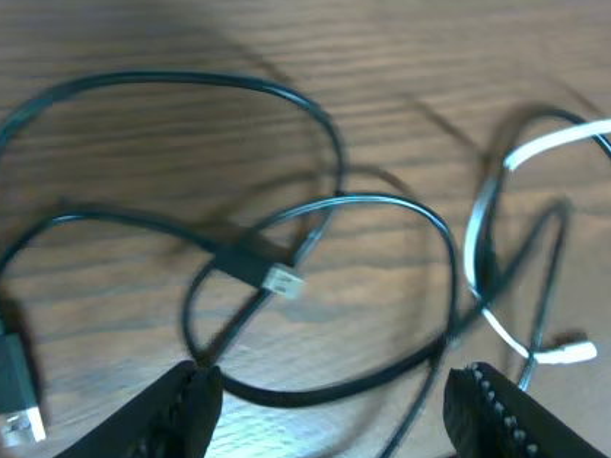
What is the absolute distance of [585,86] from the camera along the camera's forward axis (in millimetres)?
261

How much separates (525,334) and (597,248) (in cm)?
6.8

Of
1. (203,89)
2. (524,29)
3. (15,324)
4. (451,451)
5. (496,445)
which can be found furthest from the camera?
(524,29)

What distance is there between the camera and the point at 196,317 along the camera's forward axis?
0.193 meters

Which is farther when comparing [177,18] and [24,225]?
[177,18]

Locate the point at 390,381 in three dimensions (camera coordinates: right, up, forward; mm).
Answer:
(38, -69, 212)

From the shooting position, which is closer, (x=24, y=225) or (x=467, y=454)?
(x=467, y=454)

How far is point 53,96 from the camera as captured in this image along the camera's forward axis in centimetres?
18.7

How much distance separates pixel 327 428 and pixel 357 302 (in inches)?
2.15

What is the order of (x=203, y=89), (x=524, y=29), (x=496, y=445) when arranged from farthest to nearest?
(x=524, y=29)
(x=203, y=89)
(x=496, y=445)

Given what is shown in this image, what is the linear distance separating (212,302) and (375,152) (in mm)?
100

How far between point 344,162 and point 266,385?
10.3cm

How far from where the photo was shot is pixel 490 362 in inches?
8.93

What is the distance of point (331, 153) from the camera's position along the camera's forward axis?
0.215 meters

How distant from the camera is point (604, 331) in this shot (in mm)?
248

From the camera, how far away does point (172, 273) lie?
0.632 feet

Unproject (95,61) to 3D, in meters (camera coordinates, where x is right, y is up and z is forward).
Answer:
(-0.083, 0.067, 0.193)

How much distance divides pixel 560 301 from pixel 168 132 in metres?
0.211

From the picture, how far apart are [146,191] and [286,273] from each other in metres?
0.065

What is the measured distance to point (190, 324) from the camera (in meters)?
0.192

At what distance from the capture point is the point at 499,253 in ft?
0.768

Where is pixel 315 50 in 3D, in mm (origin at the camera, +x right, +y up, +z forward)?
(5, 83, 219)
